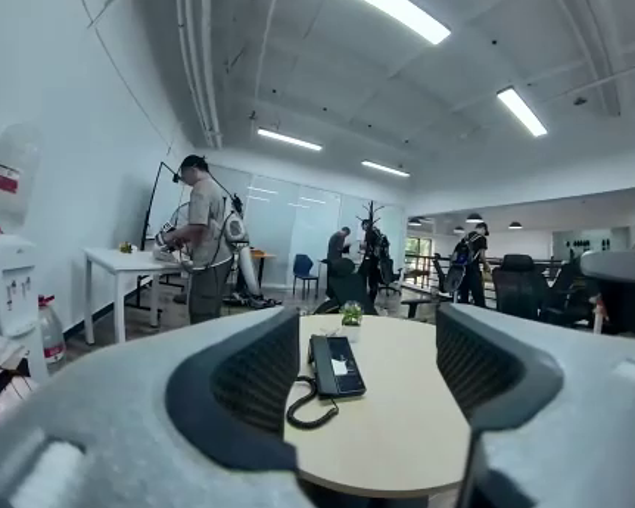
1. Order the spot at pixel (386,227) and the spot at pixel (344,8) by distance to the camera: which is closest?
The spot at pixel (344,8).
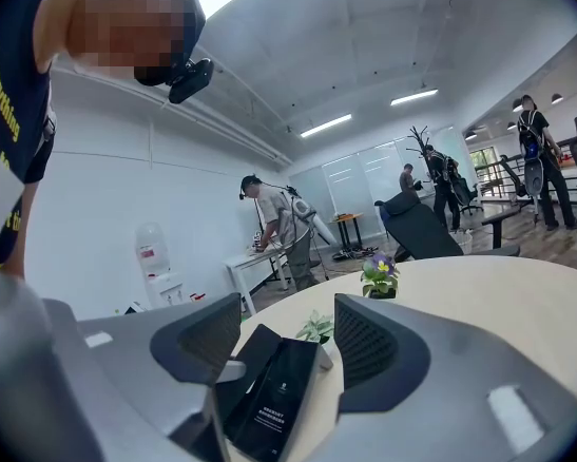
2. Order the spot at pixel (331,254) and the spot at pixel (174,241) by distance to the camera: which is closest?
The spot at pixel (174,241).
